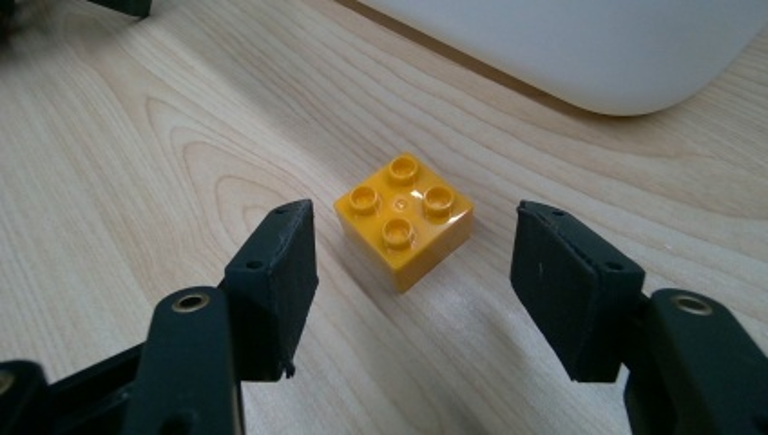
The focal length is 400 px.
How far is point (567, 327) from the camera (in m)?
0.078
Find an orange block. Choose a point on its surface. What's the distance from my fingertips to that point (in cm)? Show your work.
Where the fingertips would meet: at (414, 240), depth: about 11.2 cm
Orange block: at (404, 212), depth: about 12.0 cm
Forward = object depth - fingertip depth = 12.0 - 11.2 = 0.8 cm
Right of the fingertips: about -0.2 cm
Down from the fingertips: about -0.8 cm
Straight-line distance = sqrt(forward^2 + right^2 + down^2) = sqrt(0.8^2 + (-0.2)^2 + (-0.8)^2) = 1.1 cm
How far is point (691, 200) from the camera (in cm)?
13.1
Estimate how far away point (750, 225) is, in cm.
12.4
